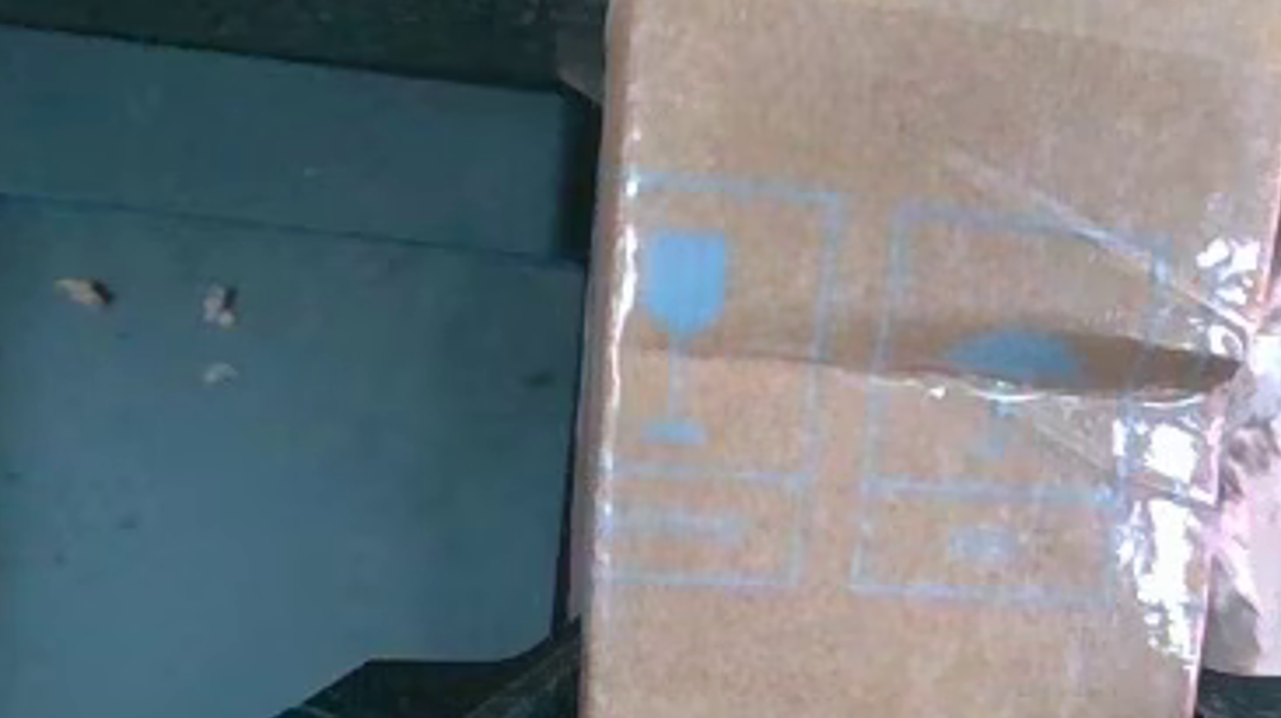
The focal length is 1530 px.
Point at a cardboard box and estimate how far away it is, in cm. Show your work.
Position in the image: (953, 54)
Opposite edges: (581, 537), (1202, 596)
Size in pixels = sqrt((1202 - 581)^2 + (596 - 537)^2) = 624 px
Actual size: about 5.1 cm
Depth = focal length * actual size / size in pixels = 1530 * 5.1 / 624 = 12.5 cm
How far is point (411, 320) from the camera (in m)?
0.394
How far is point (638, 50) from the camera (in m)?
0.117
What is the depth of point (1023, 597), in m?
0.126
